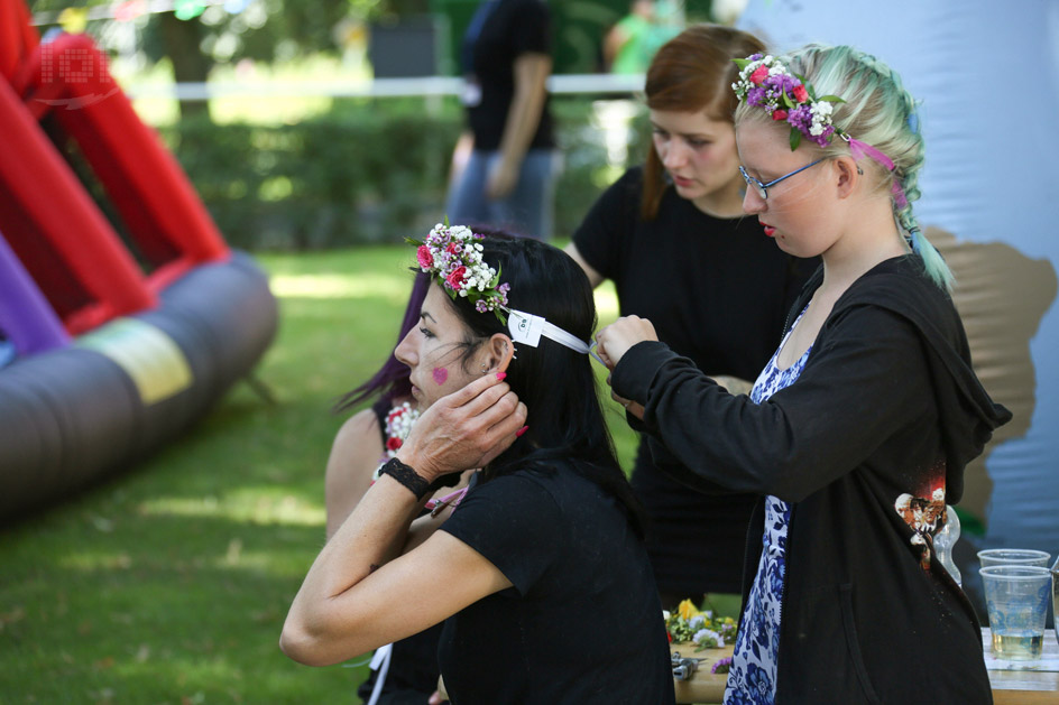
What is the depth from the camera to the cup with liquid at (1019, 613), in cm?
477.7
